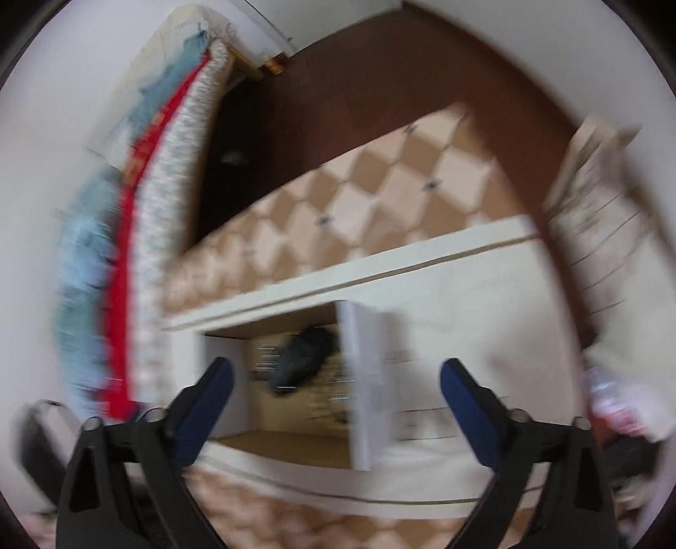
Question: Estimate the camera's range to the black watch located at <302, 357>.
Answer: About 208 millimeters

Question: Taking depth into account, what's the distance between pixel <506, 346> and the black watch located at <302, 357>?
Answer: About 167 millimeters

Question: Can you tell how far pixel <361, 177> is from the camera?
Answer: About 267 millimeters

